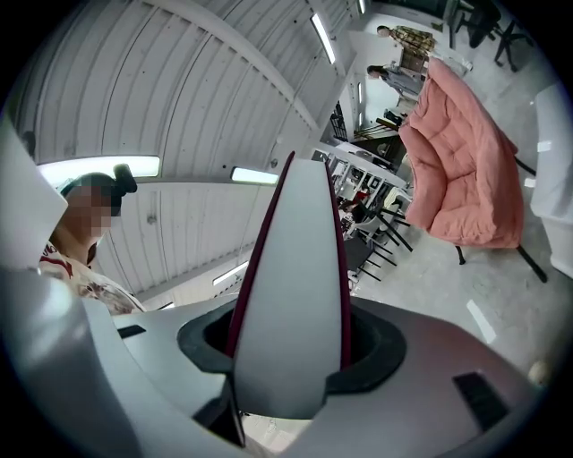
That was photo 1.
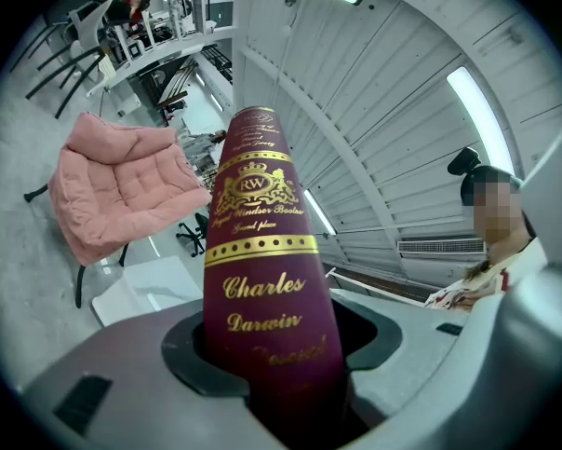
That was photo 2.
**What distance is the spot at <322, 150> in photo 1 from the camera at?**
roughly 3.38 meters

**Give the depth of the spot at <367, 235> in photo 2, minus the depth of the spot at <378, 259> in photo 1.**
0.56 meters

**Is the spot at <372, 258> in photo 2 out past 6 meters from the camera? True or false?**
false

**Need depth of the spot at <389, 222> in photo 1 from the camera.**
roughly 1.38 meters

